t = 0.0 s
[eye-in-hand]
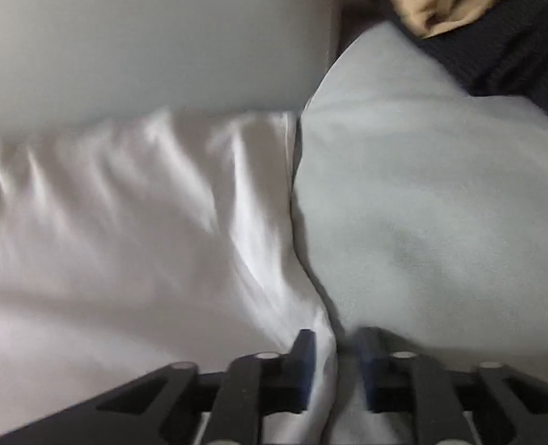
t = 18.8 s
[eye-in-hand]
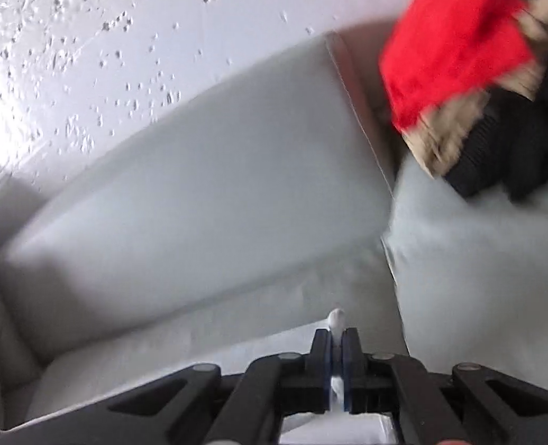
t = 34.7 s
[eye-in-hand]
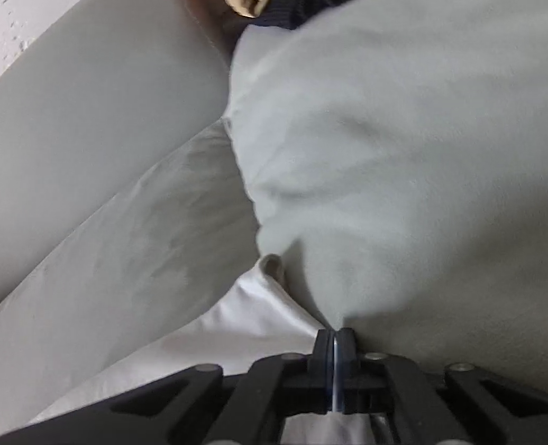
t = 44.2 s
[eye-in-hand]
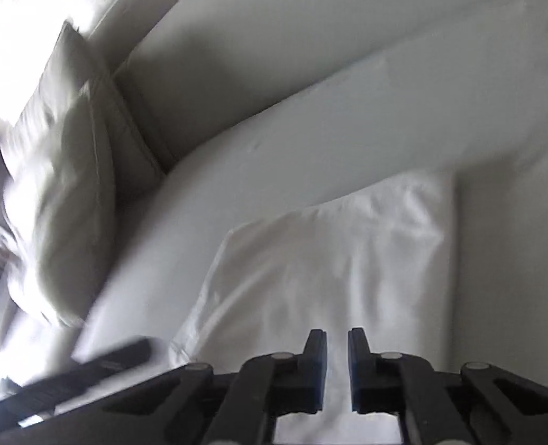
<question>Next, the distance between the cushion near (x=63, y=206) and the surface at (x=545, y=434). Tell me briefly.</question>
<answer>Roughly 771 millimeters in a straight line.</answer>
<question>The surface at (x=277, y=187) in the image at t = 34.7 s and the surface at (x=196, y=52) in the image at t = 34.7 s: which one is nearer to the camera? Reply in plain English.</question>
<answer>Closer: the surface at (x=277, y=187) in the image at t = 34.7 s</answer>
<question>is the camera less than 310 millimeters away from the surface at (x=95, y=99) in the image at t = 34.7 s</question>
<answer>no</answer>
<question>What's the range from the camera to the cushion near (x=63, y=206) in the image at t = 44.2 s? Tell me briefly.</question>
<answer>669 millimeters.</answer>
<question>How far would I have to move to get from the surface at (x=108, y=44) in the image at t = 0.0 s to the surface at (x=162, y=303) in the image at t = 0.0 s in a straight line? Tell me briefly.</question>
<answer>254 millimeters</answer>
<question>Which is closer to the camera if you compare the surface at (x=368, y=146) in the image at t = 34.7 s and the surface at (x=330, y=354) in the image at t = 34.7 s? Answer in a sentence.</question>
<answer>The surface at (x=330, y=354) in the image at t = 34.7 s is closer.</answer>
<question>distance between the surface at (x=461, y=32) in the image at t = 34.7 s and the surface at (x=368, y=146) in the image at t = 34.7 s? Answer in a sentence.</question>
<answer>They're about 72 millimeters apart.</answer>
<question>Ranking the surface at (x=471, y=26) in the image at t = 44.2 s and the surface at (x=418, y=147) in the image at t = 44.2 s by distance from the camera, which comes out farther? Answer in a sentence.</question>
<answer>The surface at (x=471, y=26) in the image at t = 44.2 s is deeper.</answer>
